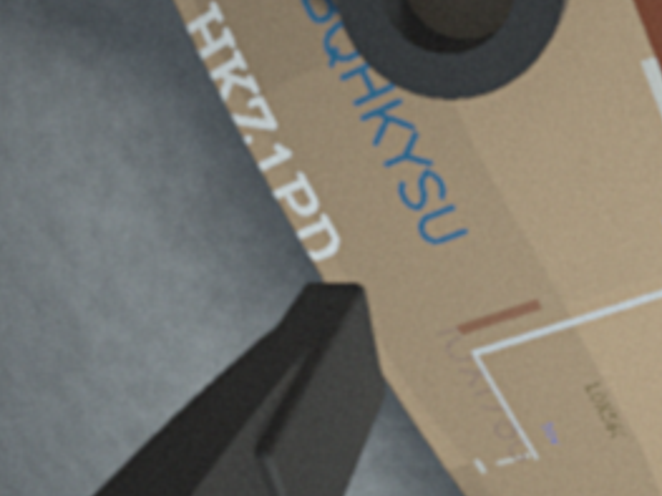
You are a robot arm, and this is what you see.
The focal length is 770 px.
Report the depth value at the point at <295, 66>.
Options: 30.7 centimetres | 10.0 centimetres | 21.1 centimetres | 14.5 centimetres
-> 21.1 centimetres
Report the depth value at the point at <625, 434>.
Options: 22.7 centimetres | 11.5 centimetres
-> 22.7 centimetres
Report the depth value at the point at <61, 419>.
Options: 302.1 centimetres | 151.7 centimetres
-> 151.7 centimetres
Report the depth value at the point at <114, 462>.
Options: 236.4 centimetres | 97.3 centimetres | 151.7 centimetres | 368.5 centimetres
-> 151.7 centimetres
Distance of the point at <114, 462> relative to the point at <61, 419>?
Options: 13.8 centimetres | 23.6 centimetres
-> 13.8 centimetres
